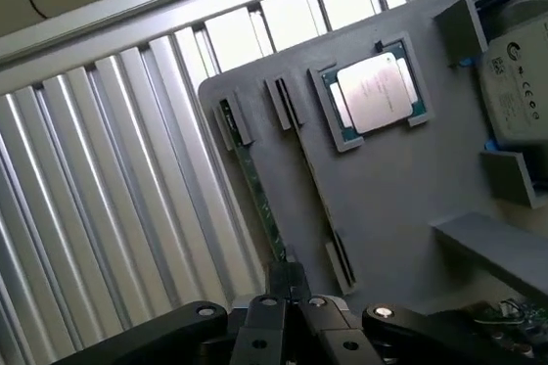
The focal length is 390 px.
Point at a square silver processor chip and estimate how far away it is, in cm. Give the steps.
Position in the image: (374, 88)
Edge pixels: (364, 61), (387, 124)
Apparent span = √((387 − 364)² + (124 − 61)²) = 67 px
True span ≈ 4.2 cm
Distance = focal length × true span ÷ apparent span = 390 × 4.2 ÷ 67 = 24.4 cm
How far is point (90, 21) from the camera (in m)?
0.263
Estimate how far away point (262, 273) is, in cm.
27.5
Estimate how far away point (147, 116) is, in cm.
26.9
